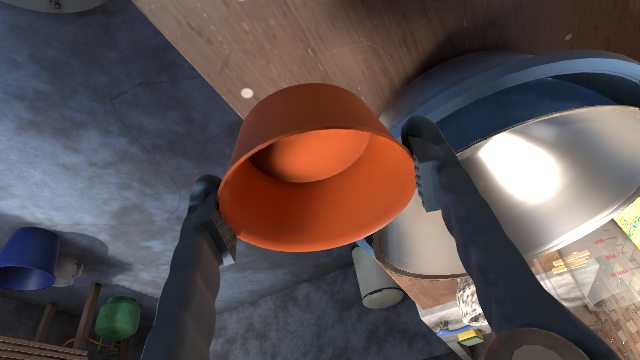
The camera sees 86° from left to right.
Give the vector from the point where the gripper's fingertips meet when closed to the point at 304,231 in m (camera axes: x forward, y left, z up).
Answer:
(0.019, 0.007, -0.032)

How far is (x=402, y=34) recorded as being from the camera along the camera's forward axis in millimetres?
306

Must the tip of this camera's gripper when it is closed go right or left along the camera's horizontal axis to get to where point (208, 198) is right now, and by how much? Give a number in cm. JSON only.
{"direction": "left", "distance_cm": 4.9}

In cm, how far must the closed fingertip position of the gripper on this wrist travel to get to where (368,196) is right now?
3.5

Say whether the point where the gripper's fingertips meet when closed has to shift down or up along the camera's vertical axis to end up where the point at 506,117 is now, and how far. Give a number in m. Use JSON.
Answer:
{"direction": "up", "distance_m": 0.041}

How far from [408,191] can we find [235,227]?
85 mm

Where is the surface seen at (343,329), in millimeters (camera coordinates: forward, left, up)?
(2260, -153, -976)

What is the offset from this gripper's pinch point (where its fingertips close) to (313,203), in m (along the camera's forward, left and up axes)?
(0.028, 0.002, -0.017)

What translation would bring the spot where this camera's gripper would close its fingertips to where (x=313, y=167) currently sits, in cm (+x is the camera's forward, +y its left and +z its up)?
(2.6, 0.2, 0.5)

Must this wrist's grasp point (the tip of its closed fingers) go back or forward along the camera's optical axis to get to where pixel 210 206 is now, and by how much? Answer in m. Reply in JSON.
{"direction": "back", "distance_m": 0.026}

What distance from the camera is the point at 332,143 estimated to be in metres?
0.190

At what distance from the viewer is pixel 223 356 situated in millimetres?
2560

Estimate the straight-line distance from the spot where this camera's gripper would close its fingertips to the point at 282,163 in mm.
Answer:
28

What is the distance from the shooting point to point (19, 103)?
1158 mm

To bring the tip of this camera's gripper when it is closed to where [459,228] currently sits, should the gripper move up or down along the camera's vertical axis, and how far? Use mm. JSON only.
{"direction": "down", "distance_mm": 17}

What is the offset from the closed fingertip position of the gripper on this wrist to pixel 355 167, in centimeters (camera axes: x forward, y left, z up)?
(2.6, -2.3, 0.5)

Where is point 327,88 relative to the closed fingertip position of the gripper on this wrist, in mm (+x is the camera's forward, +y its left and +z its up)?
(-22, -5, 38)

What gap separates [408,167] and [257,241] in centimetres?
8.5

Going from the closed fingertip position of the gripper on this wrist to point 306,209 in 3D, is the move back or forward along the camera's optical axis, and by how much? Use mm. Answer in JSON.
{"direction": "forward", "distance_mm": 26}

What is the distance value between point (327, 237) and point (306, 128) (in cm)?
8.8
